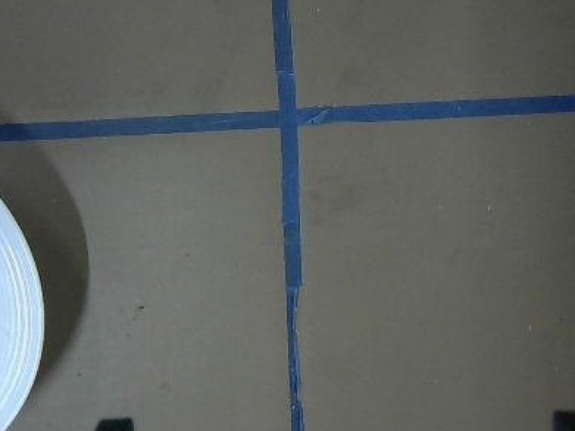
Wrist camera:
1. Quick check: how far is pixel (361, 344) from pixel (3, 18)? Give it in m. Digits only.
0.283
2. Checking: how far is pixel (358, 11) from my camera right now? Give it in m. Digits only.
0.381
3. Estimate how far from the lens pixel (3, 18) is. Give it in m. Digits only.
0.377
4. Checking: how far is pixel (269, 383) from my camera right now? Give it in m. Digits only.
0.432
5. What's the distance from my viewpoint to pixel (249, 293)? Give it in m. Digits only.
0.418
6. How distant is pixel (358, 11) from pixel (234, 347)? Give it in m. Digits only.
0.214
